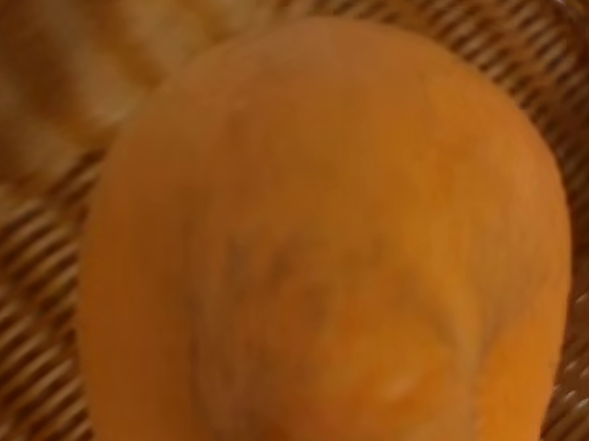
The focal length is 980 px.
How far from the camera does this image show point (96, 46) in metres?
0.22

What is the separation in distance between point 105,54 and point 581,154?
139 mm

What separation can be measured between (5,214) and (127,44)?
0.06 metres

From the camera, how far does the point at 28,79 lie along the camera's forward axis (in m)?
0.22

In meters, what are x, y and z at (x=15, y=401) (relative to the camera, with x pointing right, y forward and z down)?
(-0.069, 0.249, 0.045)

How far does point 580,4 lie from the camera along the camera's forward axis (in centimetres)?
28.3

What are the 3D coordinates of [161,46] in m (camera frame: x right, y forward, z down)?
(-0.033, 0.243, -0.043)

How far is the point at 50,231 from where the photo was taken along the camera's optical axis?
25.5 cm

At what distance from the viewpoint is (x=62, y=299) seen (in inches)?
9.95

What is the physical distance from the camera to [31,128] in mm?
233

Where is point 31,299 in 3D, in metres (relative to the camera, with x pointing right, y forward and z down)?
(-0.067, 0.252, 0.020)

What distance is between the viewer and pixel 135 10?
0.22 meters

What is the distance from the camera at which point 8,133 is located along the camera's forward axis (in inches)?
9.01

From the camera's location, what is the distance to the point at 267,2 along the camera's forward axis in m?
0.26

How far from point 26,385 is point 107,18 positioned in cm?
9.5
